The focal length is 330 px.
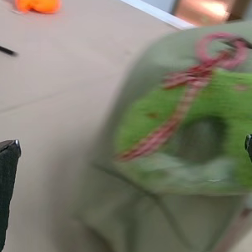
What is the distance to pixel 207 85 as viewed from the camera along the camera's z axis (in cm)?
14.4

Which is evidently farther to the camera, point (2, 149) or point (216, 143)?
point (216, 143)

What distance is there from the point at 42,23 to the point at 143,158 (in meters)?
0.462

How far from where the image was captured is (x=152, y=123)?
15.4 cm

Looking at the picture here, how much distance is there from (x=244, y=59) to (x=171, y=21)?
0.669m

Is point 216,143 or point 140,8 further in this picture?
point 140,8

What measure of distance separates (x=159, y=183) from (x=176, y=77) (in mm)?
49

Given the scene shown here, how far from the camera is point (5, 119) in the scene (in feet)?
1.037

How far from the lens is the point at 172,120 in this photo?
0.490ft

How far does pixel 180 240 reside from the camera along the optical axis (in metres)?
0.177

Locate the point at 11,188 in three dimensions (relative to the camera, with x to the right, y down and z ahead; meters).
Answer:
(-0.033, 0.018, 0.093)

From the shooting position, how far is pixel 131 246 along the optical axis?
19.6cm

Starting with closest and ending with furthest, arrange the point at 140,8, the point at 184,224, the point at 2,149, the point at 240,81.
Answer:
the point at 2,149 → the point at 240,81 → the point at 184,224 → the point at 140,8

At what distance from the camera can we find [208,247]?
0.563 feet

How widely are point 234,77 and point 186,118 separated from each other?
26mm

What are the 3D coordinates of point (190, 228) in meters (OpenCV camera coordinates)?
(0.034, 0.054, 0.173)

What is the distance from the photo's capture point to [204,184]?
0.140m

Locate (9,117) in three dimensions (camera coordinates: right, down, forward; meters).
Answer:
(-0.115, -0.009, 0.321)

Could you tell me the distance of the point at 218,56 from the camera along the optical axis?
0.168 metres

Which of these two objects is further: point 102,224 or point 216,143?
point 102,224

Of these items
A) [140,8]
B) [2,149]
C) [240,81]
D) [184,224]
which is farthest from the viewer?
[140,8]

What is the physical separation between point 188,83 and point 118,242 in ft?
0.360

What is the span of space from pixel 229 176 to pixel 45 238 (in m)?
0.143
